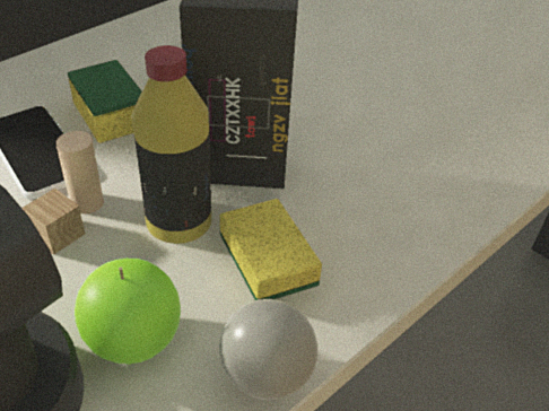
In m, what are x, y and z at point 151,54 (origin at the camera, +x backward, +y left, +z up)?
(-0.442, 0.089, 0.110)

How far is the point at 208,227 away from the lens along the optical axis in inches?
21.44

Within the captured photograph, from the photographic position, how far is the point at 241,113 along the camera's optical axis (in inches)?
21.07

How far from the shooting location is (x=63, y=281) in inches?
19.41

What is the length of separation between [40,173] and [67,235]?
9.9cm

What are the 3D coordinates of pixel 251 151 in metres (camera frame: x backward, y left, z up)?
(-0.563, 0.022, 0.049)

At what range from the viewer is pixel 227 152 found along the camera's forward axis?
56.5cm

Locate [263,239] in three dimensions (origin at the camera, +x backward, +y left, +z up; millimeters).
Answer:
(-503, 9, -28)

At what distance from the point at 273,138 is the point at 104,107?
7.31 inches

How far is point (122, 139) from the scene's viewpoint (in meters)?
0.640

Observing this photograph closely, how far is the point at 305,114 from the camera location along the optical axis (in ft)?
2.252

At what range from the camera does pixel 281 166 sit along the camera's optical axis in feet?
1.878

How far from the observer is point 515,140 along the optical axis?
26.16 inches

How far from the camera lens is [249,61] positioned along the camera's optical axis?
0.501 meters
